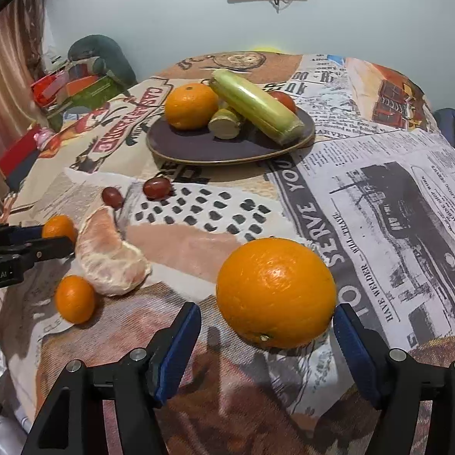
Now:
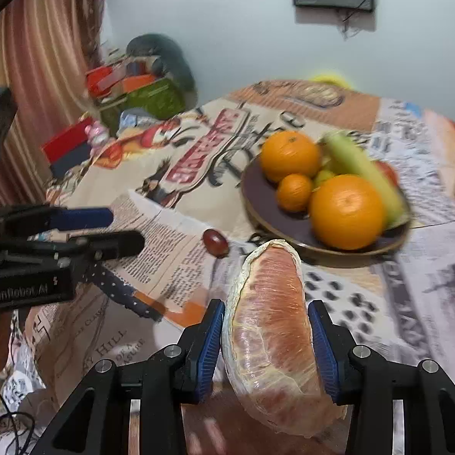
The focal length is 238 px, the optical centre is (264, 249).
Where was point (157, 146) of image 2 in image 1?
[89, 129]
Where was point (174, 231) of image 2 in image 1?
[96, 187]
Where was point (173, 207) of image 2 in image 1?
[97, 170]
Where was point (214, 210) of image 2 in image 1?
[129, 162]
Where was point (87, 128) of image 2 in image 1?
[36, 136]
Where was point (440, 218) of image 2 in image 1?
[350, 133]
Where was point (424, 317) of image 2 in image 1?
[331, 215]
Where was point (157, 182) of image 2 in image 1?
[86, 155]
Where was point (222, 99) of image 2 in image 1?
[148, 80]
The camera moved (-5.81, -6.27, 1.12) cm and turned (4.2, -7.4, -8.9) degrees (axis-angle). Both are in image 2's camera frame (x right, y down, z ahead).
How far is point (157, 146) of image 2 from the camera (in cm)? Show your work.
Same point in image 1: (89, 129)
Lens distortion: too large to triangulate
Depth by eye ≈ 33.1 cm
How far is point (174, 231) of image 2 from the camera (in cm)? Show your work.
Same point in image 1: (96, 187)
Lens distortion: too large to triangulate
Depth by eye ≈ 23.1 cm
